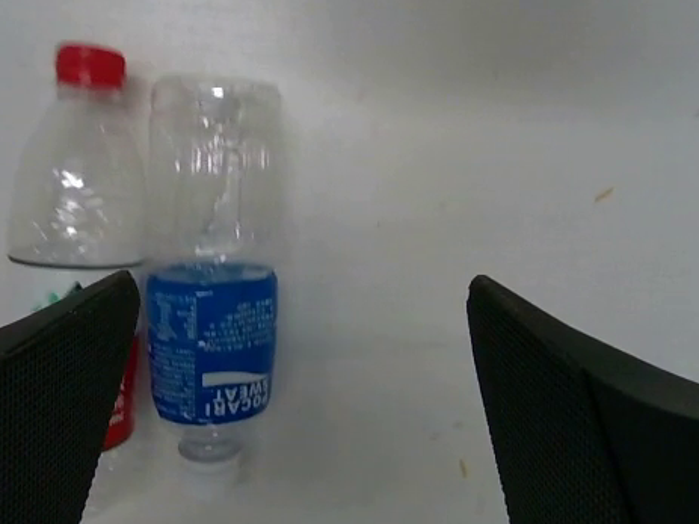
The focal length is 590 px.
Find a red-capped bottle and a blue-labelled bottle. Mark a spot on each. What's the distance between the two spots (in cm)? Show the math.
Red-capped bottle: at (77, 175), depth ≈ 28.5 cm
Blue-labelled bottle: at (213, 322), depth ≈ 27.1 cm
Offset across the image ≈ 9.7 cm
Depth offset = 28.5 - 27.1 = 1.4 cm
Straight-line distance = √(offset across the image² + depth offset²) = √(9.7² + 1.4²) = 9.8 cm
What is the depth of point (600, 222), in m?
0.347
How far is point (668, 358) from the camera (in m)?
0.360
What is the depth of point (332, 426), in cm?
34.4
